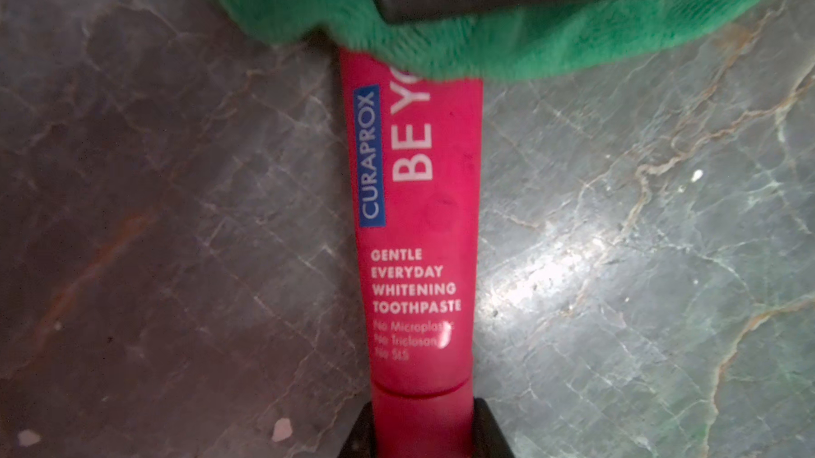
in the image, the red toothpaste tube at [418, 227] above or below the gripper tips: above
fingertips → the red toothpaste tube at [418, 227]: 5.8 centimetres
